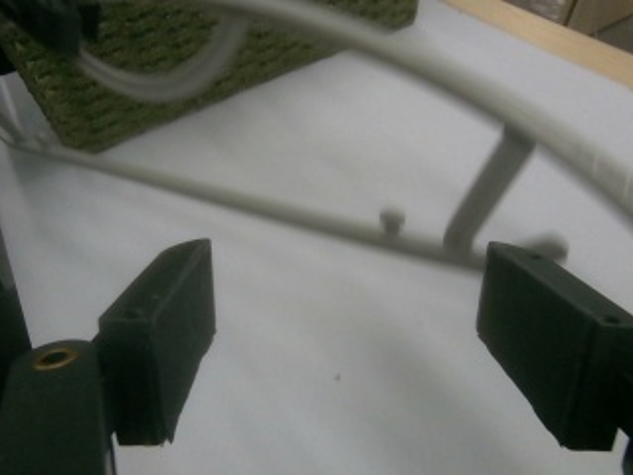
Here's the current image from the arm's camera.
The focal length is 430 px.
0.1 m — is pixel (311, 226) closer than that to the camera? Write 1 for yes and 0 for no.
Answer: 0
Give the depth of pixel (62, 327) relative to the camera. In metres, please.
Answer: 0.259 m.
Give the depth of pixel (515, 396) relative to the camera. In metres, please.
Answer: 0.223 m.
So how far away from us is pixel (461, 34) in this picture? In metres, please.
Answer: 0.457 m.
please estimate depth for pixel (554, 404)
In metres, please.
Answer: 0.077 m.
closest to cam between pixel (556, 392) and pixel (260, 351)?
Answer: Pixel (556, 392).
